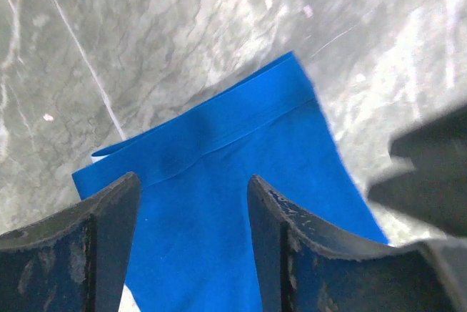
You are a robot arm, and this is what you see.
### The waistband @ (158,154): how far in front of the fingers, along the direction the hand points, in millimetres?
Around 37mm.

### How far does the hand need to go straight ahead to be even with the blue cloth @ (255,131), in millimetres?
Around 59mm.

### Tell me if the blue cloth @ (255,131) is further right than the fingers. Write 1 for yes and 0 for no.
1

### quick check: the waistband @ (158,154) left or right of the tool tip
Left.

